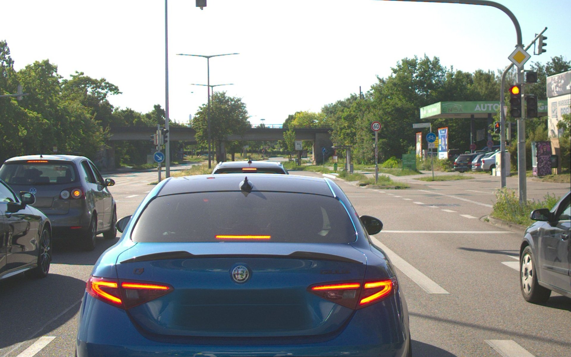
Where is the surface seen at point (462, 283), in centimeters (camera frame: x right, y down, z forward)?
(224, 135, 1276)

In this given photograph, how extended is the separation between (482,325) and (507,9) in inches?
661

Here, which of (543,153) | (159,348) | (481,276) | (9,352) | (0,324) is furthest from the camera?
(543,153)

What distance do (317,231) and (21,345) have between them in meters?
3.77

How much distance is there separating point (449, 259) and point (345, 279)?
1113 centimetres

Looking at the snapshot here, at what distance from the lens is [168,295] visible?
5.03m

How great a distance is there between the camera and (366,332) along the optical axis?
16.6 ft

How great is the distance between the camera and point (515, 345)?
336 inches

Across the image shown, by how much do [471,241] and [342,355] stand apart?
14973 millimetres

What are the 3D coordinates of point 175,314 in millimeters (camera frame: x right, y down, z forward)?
(-538, 686, 5051)

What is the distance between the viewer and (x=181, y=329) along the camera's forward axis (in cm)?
503

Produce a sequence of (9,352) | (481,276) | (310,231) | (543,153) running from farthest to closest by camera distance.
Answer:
(543,153) → (481,276) → (9,352) → (310,231)

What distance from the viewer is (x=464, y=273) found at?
14005 mm

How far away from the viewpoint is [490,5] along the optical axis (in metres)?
25.1

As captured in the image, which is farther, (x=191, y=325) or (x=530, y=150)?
(x=530, y=150)

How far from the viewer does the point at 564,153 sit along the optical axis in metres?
56.6

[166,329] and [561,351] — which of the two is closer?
[166,329]

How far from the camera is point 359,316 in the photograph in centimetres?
503

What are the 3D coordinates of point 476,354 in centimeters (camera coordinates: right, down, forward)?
(155, 143, 817)

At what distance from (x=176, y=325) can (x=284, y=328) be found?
0.53 m

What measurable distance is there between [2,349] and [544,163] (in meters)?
51.8

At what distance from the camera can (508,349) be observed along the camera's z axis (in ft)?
27.4

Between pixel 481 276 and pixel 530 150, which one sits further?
pixel 530 150
